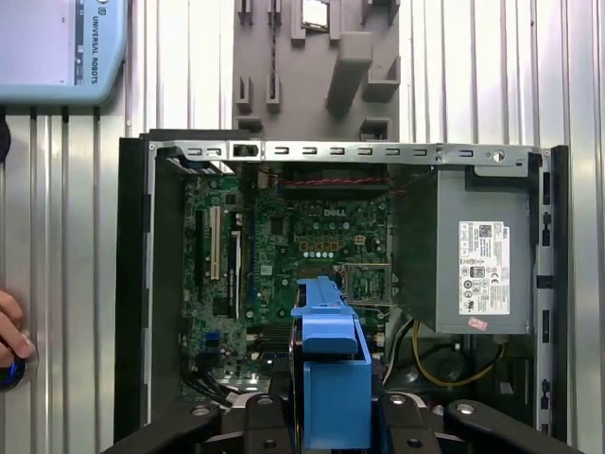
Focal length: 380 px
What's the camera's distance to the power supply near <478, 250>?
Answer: 31.0 centimeters.
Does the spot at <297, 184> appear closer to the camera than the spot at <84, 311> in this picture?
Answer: Yes.
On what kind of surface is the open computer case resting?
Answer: A ridged, silver metal surface
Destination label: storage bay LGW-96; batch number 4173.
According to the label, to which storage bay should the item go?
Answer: Storage bay LGW-96
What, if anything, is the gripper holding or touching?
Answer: The gripper appears to be holding a blue part at the bottom centre of the view.
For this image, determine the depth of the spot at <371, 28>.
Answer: 46.7 centimeters.
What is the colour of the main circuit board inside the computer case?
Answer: The main circuit board is green.
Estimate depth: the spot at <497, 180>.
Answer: 30.8 centimeters.
